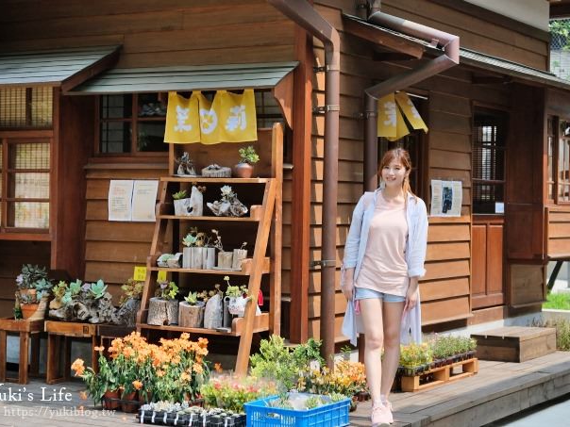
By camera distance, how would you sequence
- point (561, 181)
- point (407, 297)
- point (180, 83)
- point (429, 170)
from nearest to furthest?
point (407, 297)
point (180, 83)
point (429, 170)
point (561, 181)

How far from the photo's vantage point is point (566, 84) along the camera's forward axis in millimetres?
13260

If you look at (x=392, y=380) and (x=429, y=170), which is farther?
(x=429, y=170)

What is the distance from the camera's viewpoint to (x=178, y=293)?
32.6 ft

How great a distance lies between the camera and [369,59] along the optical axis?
10741 mm

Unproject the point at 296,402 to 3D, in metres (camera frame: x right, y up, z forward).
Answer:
(0.09, -1.39, 8.07)

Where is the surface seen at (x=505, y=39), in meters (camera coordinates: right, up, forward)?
(2.76, 2.19, 13.68)

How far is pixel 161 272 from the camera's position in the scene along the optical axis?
9.85m

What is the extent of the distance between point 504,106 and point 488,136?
0.43 meters

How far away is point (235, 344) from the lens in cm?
986

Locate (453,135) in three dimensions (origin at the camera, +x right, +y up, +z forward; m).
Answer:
(1.93, 0.90, 12.52)

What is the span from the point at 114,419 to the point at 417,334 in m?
2.37

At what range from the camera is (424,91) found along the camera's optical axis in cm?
1176

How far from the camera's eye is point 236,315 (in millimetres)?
9079

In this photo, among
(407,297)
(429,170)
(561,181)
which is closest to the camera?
(407,297)

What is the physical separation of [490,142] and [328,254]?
16.0 ft

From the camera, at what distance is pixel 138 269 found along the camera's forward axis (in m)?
10.3

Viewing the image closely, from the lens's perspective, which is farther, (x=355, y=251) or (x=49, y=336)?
(x=49, y=336)

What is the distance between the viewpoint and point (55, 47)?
10863 mm

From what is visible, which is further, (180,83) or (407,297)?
(180,83)

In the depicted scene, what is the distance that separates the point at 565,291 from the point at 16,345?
42.7 ft

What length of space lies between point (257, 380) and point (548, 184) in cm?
694

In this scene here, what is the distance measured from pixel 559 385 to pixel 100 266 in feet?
16.0
